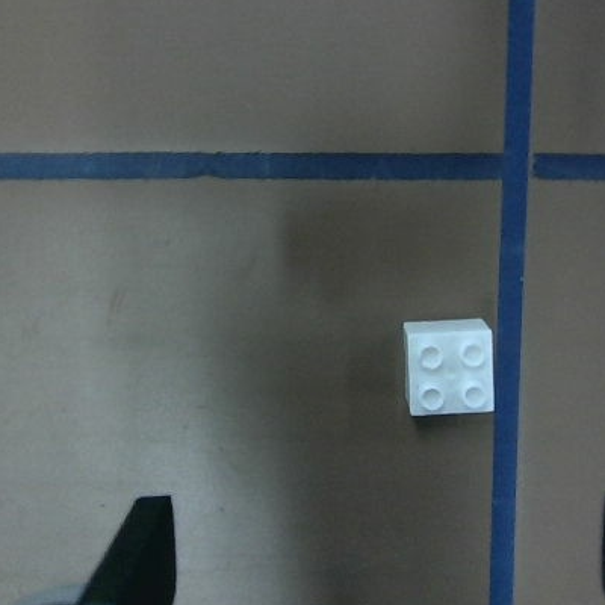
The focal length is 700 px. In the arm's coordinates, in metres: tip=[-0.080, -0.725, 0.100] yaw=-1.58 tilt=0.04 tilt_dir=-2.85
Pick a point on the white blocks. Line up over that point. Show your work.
White blocks: at (448, 368)
Where the gripper would land: (368, 364)
Offset right in the picture: about 0.027 m
Offset up in the picture: about 0.003 m
Picture right, in the arm's axes = (cos(yaw), sin(yaw)) = (cos(-1.58), sin(-1.58)) = (-0.009, -1.000)
Picture up, in the arm's axes = (-sin(yaw), cos(yaw)) = (1.000, -0.009)
Move = offset right * picture right + offset up * picture up = 0.027 * (-0.009, -1.000) + 0.003 * (1.000, -0.009) = (0.003, -0.027) m
Target = tip + move = (-0.080, -0.725) + (0.003, -0.027) = (-0.077, -0.752) m
Distance to move = sqrt(0.003^2 + (-0.027)^2) = 0.027 m
Lined up before the move (within 0.02 m)? 0.027 >= 0.02, so no
